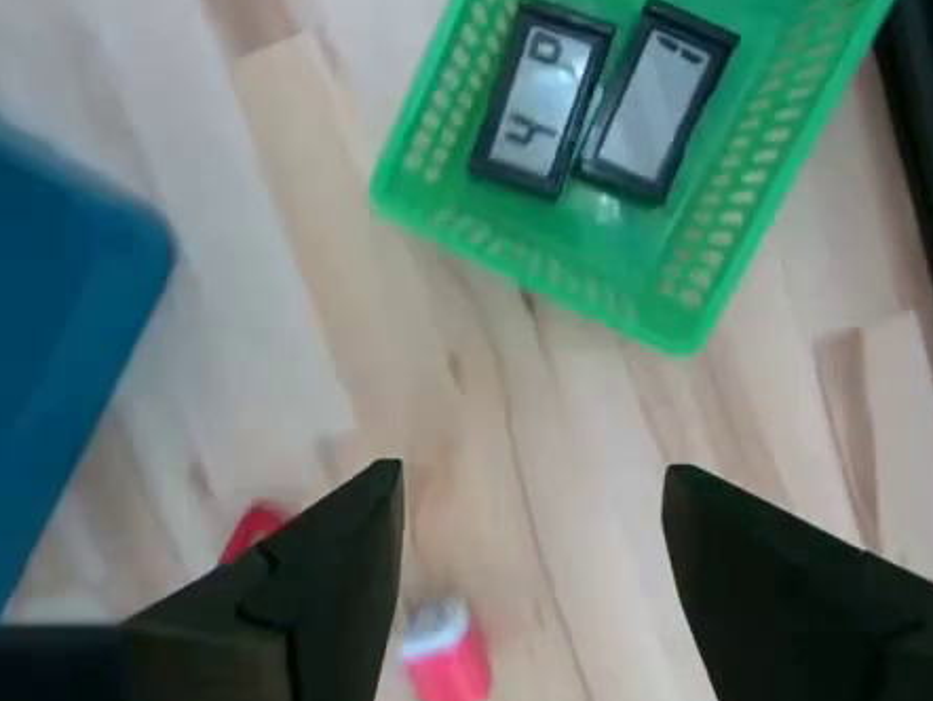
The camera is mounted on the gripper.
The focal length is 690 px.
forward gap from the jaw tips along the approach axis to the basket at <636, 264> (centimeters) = 16.2
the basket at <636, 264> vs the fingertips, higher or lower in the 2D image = higher
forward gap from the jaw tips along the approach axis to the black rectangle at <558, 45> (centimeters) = 17.0
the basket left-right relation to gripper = right
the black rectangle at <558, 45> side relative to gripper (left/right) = right
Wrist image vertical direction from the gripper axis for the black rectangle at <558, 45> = up
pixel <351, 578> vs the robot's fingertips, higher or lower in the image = lower
